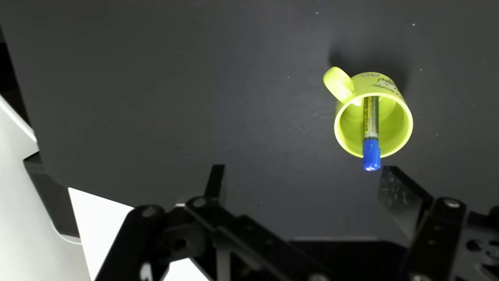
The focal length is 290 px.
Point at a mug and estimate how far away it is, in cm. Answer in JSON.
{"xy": [368, 84], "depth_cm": 35.5}
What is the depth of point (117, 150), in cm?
61.2
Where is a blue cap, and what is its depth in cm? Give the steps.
Position in the image: (371, 151)
Endpoints: (371, 139), (371, 171)
Span in the image = 171 - 139 = 32 px
True span ≈ 4.0 cm
Distance = focal length * true span / span in the image = 290 * 4.0 / 32 = 36.2 cm
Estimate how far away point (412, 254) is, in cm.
7.8
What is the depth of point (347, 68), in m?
0.410
